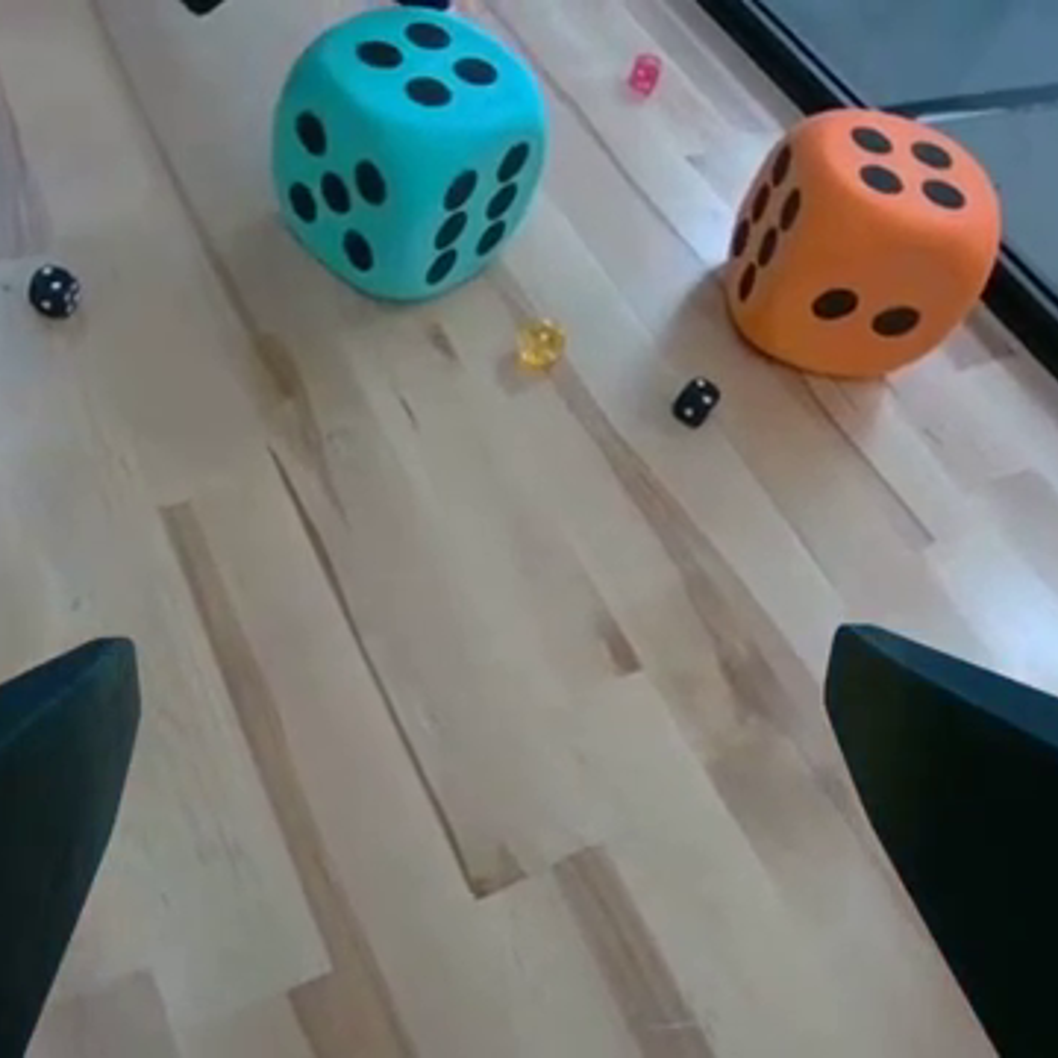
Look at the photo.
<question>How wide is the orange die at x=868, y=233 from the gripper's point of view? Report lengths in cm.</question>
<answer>Around 10.0 centimetres</answer>
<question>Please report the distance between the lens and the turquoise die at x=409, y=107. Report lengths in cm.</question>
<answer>Around 32.6 centimetres</answer>
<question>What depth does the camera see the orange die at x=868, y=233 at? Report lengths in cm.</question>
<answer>Around 35.6 centimetres</answer>
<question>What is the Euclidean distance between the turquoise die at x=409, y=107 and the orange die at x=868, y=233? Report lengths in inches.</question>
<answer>Around 7.0 inches</answer>
